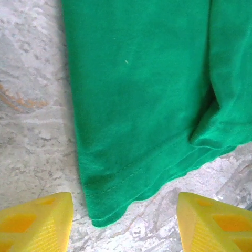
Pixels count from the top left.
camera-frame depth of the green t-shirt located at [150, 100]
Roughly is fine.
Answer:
0.12 metres
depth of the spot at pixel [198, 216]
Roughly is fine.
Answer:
0.07 metres
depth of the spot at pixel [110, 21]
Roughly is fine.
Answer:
0.09 metres
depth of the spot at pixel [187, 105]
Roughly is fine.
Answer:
0.14 metres
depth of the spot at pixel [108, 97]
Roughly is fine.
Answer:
0.10 metres
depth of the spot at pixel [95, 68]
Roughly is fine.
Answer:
0.09 metres
